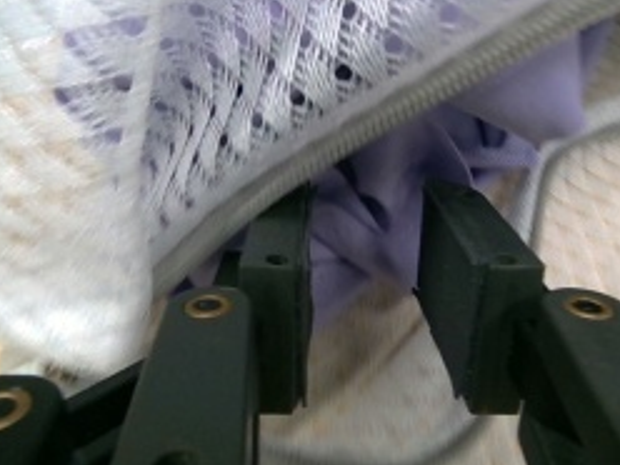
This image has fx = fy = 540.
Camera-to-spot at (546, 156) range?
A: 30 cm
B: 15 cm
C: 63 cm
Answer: B: 15 cm
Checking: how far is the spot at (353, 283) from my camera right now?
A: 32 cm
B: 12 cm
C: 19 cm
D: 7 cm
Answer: B: 12 cm
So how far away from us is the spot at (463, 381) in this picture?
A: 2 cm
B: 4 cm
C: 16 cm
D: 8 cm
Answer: D: 8 cm
